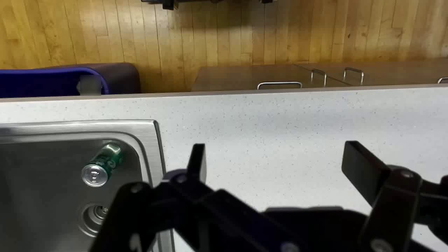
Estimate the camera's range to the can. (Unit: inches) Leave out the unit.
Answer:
20.9
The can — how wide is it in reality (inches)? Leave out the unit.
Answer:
2.0
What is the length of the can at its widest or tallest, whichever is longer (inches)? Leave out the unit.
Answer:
4.2
